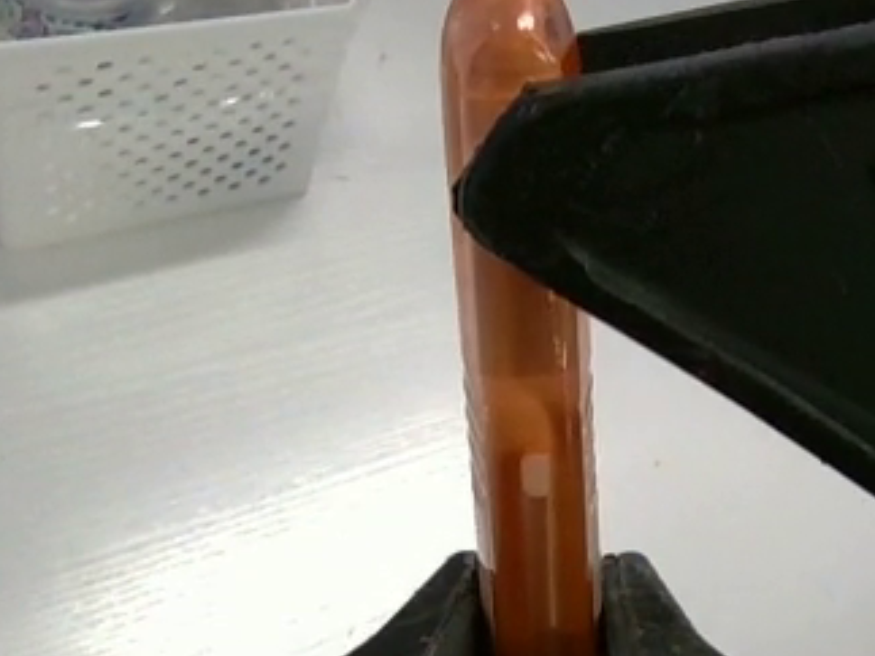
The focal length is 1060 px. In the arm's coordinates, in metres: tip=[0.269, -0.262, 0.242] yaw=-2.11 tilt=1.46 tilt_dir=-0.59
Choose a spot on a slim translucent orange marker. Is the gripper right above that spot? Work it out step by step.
Slim translucent orange marker: pixel (507, 25)
Going straight down, the gripper lands at: (548, 569)
Gap right in the image ≈ -0.028 m
Gap up in the image ≈ 0.018 m
Image right, in the arm's axes = (cos(yaw), sin(yaw)) = (cos(-2.11), sin(-2.11)) = (-0.513, -0.858)
Image up, in the arm's axes = (-sin(yaw), cos(yaw)) = (0.858, -0.513)
Move = gap right * image right + gap up * image up = -0.028 * (-0.513, -0.858) + 0.018 * (0.858, -0.513) = (0.030, 0.015) m
Goal = tip + move = (0.269, -0.262) + (0.030, 0.015) = (0.299, -0.247) m
Distance to move = sqrt(0.030^2 + 0.015^2) = 0.034 m
Lined up (within 0.02 m)? 0.034 >= 0.02, so no
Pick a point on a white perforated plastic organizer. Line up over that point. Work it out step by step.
White perforated plastic organizer: pixel (90, 134)
Going straight down, the gripper lands at: (548, 569)
Gap right in the image ≈ -0.108 m
Gap up in the image ≈ 0.204 m
Image right, in the arm's axes = (cos(yaw), sin(yaw)) = (cos(-2.11), sin(-2.11)) = (-0.513, -0.858)
Image up, in the arm's axes = (-sin(yaw), cos(yaw)) = (0.858, -0.513)
Move = gap right * image right + gap up * image up = -0.108 * (-0.513, -0.858) + 0.204 * (0.858, -0.513) = (0.230, -0.012) m
Goal = tip + move = (0.269, -0.262) + (0.230, -0.012) = (0.499, -0.274) m
Distance to move = sqrt(0.230^2 + (-0.012)^2) = 0.230 m
Lined up before moving (within 0.02 m)? 0.230 >= 0.02, so no
